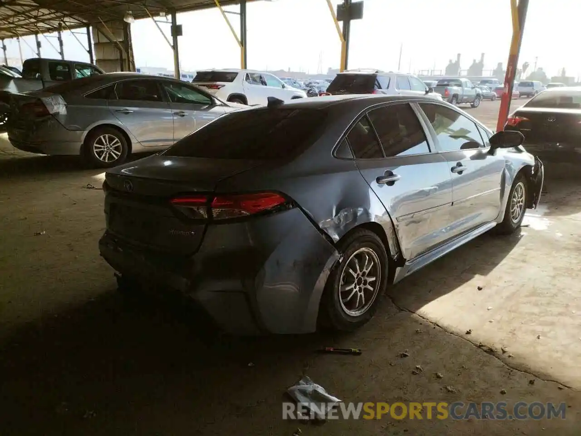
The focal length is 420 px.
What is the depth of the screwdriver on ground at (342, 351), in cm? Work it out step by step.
Edge pixels: (317, 350), (361, 352)
Physical span ~ 25.8 cm
Span in the image = sqrt((361 - 317)**2 + (352 - 350)**2) = 44 px
Depth = focal length * physical span / span in the image = 420 * 25.8 / 44 = 246.3 cm
